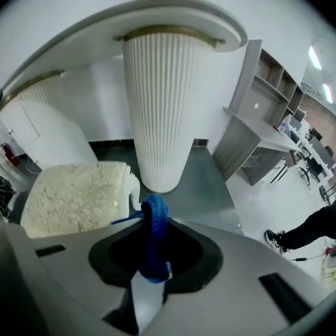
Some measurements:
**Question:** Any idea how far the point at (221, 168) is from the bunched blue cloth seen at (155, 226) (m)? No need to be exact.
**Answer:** Best guess: 0.93m.

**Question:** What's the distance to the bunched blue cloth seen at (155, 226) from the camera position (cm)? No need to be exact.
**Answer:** Approximately 10cm.

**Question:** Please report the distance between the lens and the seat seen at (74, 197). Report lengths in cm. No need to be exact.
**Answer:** Looks like 16cm.

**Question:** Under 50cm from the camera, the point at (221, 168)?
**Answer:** no

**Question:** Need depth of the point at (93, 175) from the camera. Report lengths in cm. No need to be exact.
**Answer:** Depth: 20cm.

